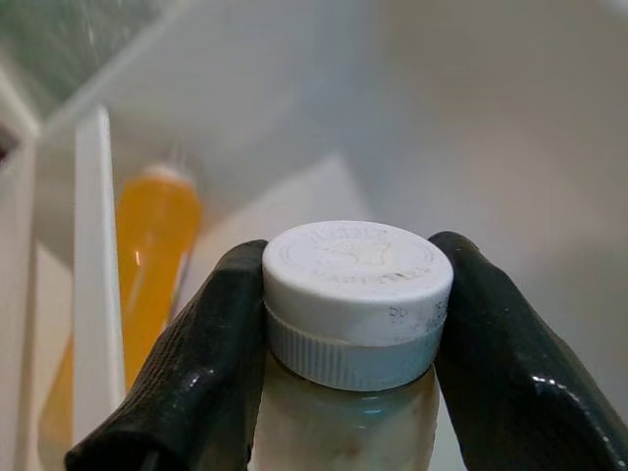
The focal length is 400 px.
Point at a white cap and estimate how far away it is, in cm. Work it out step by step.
Position in the image: (356, 289)
Opposite edges: (266, 305), (445, 305)
Span in pixels = 445 − 266 = 179 px
Actual span ≈ 3.2 cm
Distance = focal length × actual span ÷ span in pixels = 400 × 3.2 ÷ 179 = 7.2 cm
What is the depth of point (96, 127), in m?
0.223
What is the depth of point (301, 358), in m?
0.069
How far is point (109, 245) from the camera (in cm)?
17.3
